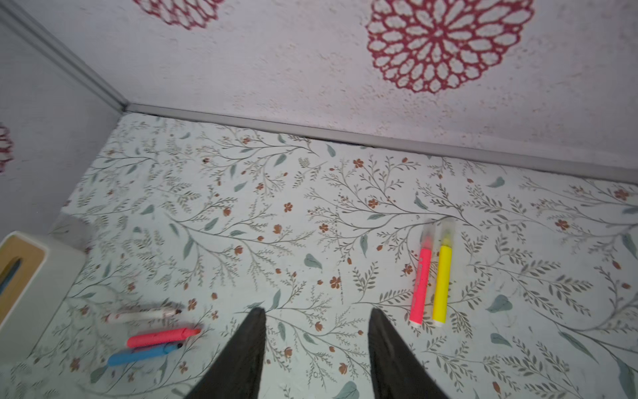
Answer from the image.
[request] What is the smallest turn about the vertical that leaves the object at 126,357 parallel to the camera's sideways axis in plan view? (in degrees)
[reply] 11
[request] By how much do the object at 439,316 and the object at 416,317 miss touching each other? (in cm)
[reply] 0.9
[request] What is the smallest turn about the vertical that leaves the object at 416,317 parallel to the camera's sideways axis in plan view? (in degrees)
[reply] 72
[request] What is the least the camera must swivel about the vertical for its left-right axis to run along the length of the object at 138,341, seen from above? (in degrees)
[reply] 9
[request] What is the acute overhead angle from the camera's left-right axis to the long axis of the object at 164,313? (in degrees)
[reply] 6
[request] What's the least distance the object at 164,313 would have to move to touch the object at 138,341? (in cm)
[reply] 1.7
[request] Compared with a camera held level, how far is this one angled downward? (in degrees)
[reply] 66
